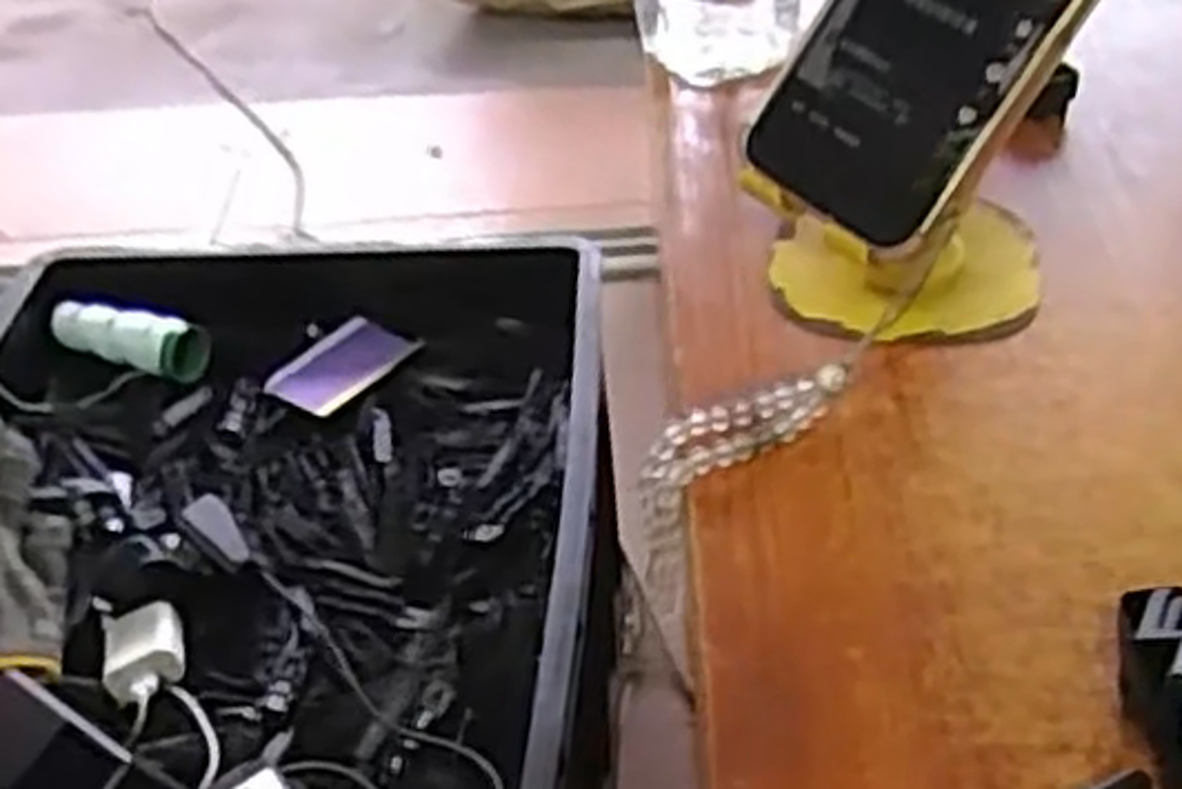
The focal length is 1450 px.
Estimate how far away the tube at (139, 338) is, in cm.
101.1
